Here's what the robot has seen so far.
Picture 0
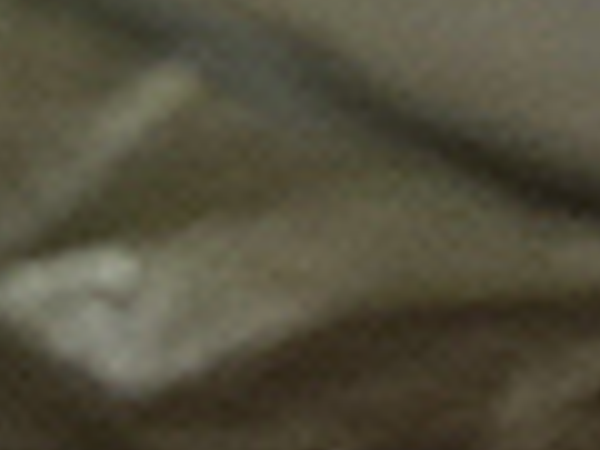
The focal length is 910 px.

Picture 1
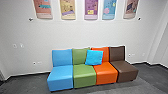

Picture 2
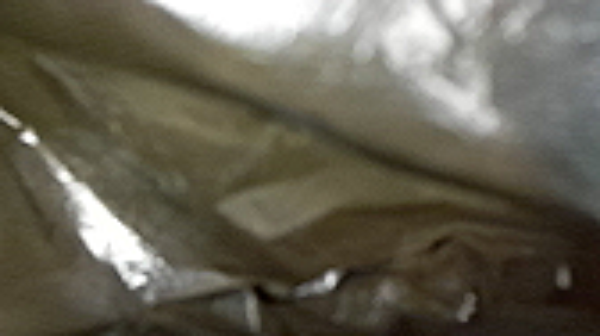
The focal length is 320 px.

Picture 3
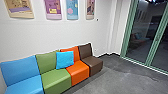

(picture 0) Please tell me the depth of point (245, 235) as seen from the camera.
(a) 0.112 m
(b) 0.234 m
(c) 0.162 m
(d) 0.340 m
c
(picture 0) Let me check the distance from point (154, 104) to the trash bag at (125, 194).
0.017 m
